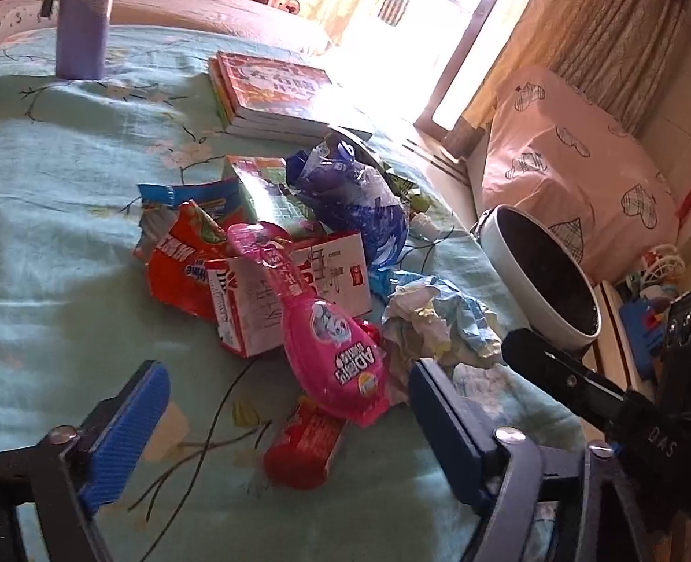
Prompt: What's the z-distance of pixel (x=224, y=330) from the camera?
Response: Around 7 in.

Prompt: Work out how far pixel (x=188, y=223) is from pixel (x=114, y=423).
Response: Around 5 in.

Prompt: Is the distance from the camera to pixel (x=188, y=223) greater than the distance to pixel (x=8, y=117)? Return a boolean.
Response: False

